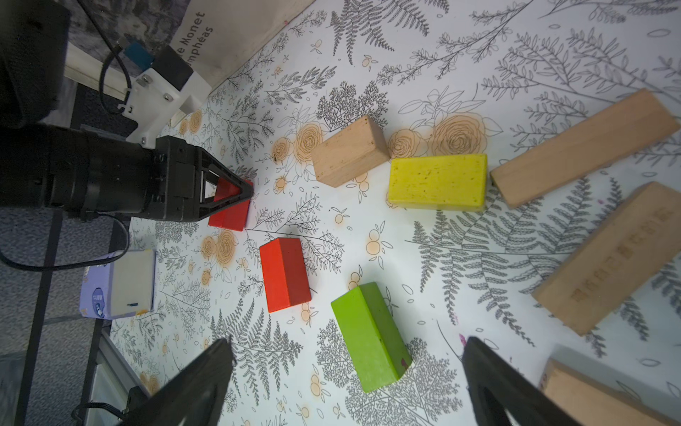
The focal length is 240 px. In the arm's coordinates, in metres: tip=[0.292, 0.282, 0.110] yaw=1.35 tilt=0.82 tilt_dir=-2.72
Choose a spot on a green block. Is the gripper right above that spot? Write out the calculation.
Green block: pixel (379, 354)
Going straight down, the gripper lands at: (417, 307)
Gap right in the image ≈ -0.018 m
Gap up in the image ≈ -0.026 m
Image right, in the arm's axes = (cos(yaw), sin(yaw)) = (cos(1.35), sin(1.35)) = (0.219, 0.976)
Image up, in the arm's axes = (-sin(yaw), cos(yaw)) = (-0.976, 0.219)
Move = gap right × image right + gap up × image up = -0.018 × (0.219, 0.976) + (-0.026) × (-0.976, 0.219) = (0.021, -0.023) m
Goal = tip + move = (0.292, 0.282) + (0.021, -0.023) = (0.313, 0.259) m
Length of the move = √(0.021² + (-0.023)²) = 0.031 m
Lined up (within 0.02 m)? 0.031 ≥ 0.02, so no
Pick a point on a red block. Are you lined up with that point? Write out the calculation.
Red block: pixel (284, 274)
Going straight down, the gripper lands at: (417, 307)
Gap right in the image ≈ -0.111 m
Gap up in the image ≈ 0.019 m
Image right, in the arm's axes = (cos(yaw), sin(yaw)) = (cos(1.35), sin(1.35)) = (0.219, 0.976)
Image up, in the arm's axes = (-sin(yaw), cos(yaw)) = (-0.976, 0.219)
Move = gap right × image right + gap up × image up = -0.111 × (0.219, 0.976) + 0.019 × (-0.976, 0.219) = (-0.043, -0.104) m
Goal = tip + move = (0.292, 0.282) + (-0.043, -0.104) = (0.249, 0.178) m
Length of the move = √((-0.043)² + (-0.104)²) = 0.113 m
Lined up (within 0.02 m)? 0.113 ≥ 0.02, so no
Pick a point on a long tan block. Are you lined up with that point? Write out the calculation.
Long tan block: pixel (585, 144)
Going straight down, the gripper lands at: (417, 307)
Gap right in the image ≈ 0.099 m
Gap up in the image ≈ 0.093 m
Image right, in the arm's axes = (cos(yaw), sin(yaw)) = (cos(1.35), sin(1.35)) = (0.219, 0.976)
Image up, in the arm's axes = (-sin(yaw), cos(yaw)) = (-0.976, 0.219)
Move = gap right × image right + gap up × image up = 0.099 × (0.219, 0.976) + 0.093 × (-0.976, 0.219) = (-0.069, 0.117) m
Goal = tip + move = (0.292, 0.282) + (-0.069, 0.117) = (0.223, 0.399) m
Length of the move = √((-0.069)² + 0.117²) = 0.136 m
Lined up (within 0.02 m)? 0.136 ≥ 0.02, so no
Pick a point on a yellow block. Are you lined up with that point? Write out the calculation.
Yellow block: pixel (443, 182)
Going straight down, the gripper lands at: (417, 307)
Gap right in the image ≈ 0.027 m
Gap up in the image ≈ 0.079 m
Image right, in the arm's axes = (cos(yaw), sin(yaw)) = (cos(1.35), sin(1.35)) = (0.219, 0.976)
Image up, in the arm's axes = (-sin(yaw), cos(yaw)) = (-0.976, 0.219)
Move = gap right × image right + gap up × image up = 0.027 × (0.219, 0.976) + 0.079 × (-0.976, 0.219) = (-0.071, 0.044) m
Goal = tip + move = (0.292, 0.282) + (-0.071, 0.044) = (0.221, 0.326) m
Length of the move = √((-0.071)² + 0.044²) = 0.084 m
Lined up (within 0.02 m)? 0.084 ≥ 0.02, so no
